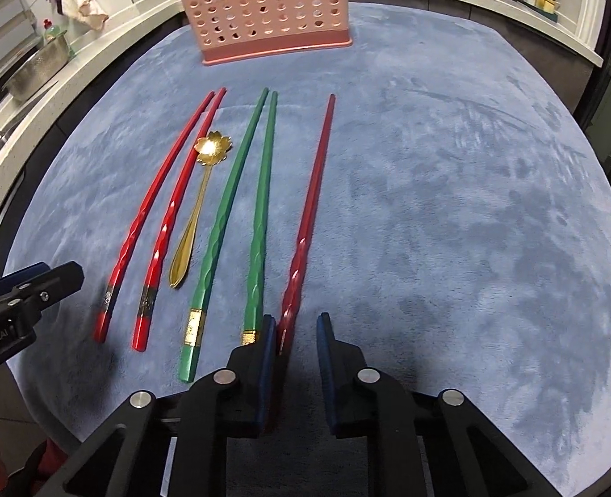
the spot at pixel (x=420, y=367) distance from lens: 11.4 cm
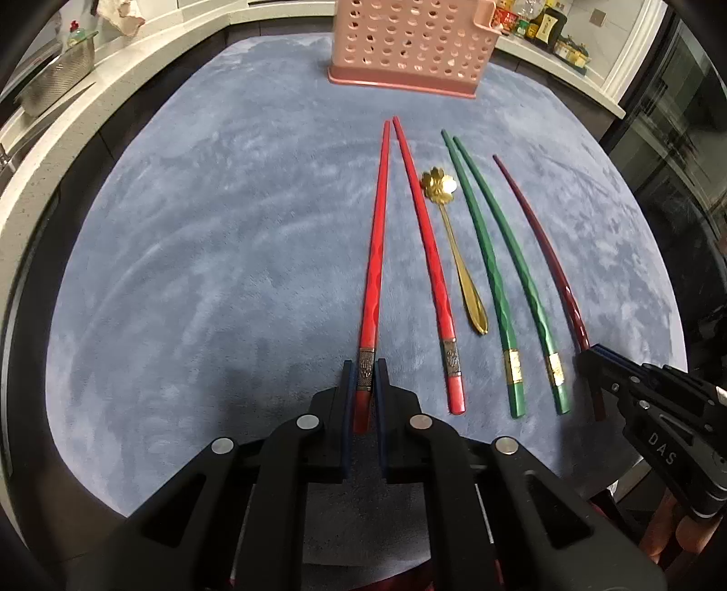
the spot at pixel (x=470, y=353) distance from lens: 14.3 cm
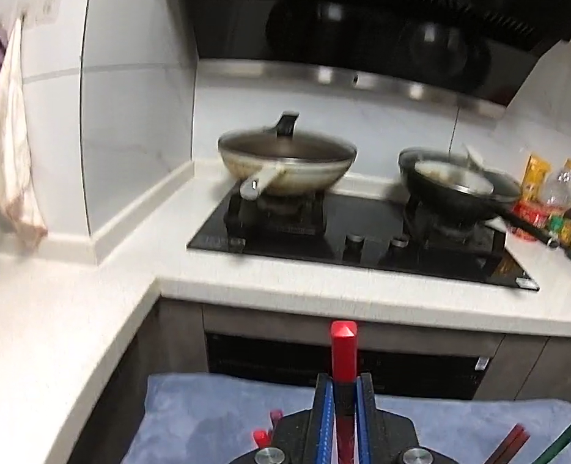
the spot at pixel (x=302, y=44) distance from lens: 89.7 cm
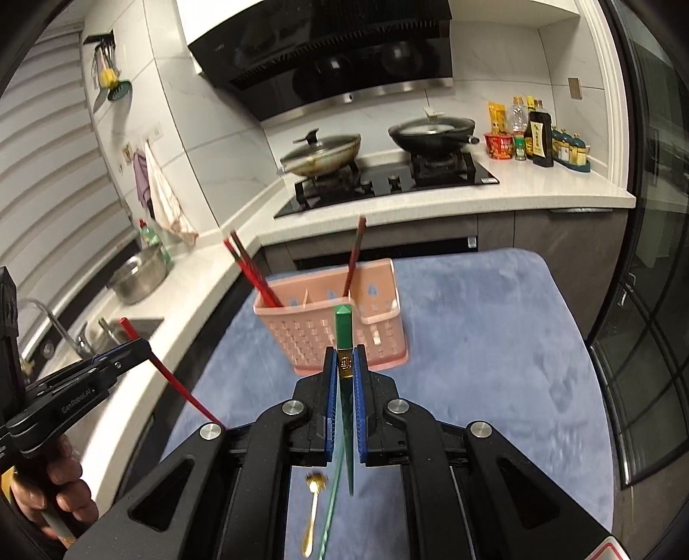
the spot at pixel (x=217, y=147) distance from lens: 80.3 cm
